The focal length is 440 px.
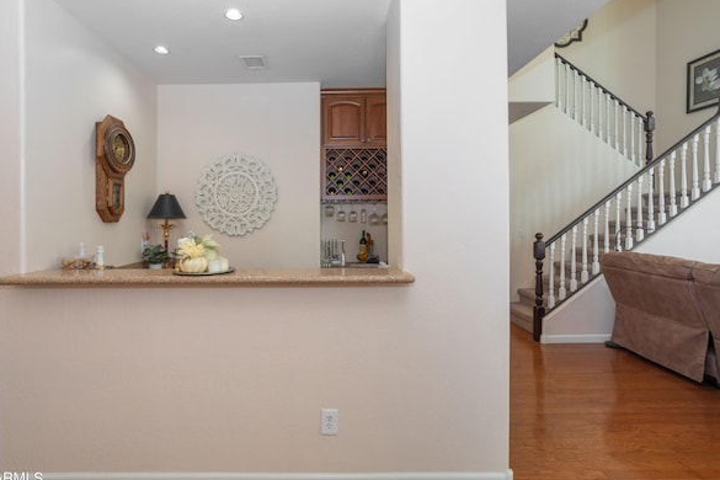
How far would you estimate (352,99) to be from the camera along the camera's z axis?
164 inches

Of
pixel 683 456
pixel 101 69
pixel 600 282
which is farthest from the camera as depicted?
pixel 600 282

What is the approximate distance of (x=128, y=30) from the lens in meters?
2.83

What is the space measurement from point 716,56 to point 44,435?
7740 millimetres

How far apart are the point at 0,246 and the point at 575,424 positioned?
337 centimetres

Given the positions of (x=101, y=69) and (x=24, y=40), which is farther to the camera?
(x=101, y=69)

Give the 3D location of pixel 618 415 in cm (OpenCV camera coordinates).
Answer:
(170, 116, 296)

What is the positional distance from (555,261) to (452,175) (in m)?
4.29

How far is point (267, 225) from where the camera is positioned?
159 inches

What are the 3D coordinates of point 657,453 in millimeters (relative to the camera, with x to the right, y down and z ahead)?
(1639, 1177, 2475)

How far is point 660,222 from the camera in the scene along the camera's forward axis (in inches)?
188

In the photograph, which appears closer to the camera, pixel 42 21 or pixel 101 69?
pixel 42 21

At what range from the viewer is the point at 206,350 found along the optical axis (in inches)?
82.7

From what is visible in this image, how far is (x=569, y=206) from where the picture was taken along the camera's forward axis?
6.43m

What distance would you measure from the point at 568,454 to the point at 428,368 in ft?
3.40

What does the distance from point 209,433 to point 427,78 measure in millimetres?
2017

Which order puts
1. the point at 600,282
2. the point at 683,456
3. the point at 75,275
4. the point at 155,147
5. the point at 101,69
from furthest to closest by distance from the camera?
the point at 600,282 → the point at 155,147 → the point at 101,69 → the point at 683,456 → the point at 75,275

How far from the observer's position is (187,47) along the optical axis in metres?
3.10

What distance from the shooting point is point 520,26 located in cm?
258

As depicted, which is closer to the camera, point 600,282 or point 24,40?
point 24,40

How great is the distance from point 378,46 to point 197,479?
9.48 feet

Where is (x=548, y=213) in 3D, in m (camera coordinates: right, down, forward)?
(2.71, -0.38, 6.42)

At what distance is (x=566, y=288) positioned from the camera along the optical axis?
5165mm
